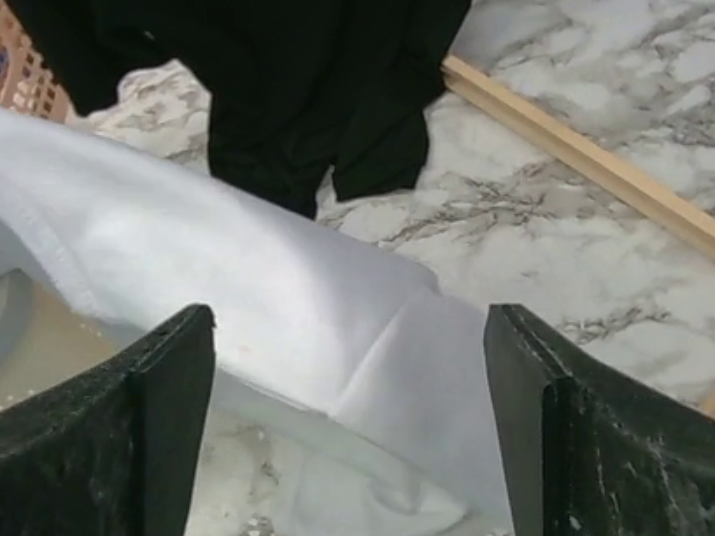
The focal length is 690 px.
Q: How far must you still advance to be level with the white garment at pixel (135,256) (inches)?
A: 4
Q: State the lateral offset of the white garment with respect to the gripper tips. In inches, please. Count right as positive.
A: -4
